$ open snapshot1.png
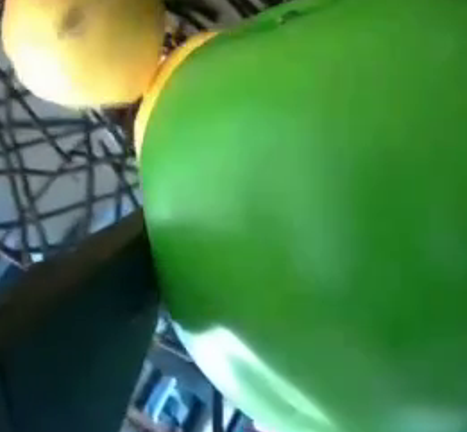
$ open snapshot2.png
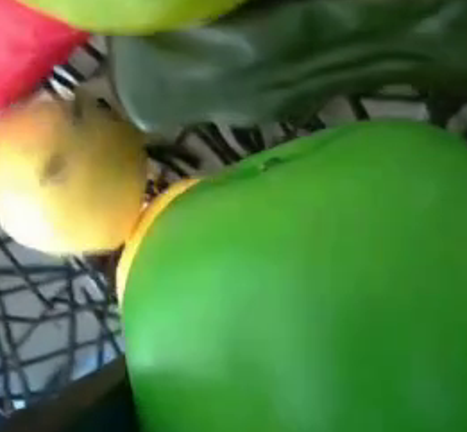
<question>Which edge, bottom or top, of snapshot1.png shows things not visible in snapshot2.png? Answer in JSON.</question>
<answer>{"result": "bottom"}</answer>
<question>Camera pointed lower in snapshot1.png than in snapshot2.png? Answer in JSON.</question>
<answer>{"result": "yes"}</answer>
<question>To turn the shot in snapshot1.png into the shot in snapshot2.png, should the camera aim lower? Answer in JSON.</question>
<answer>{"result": "no"}</answer>
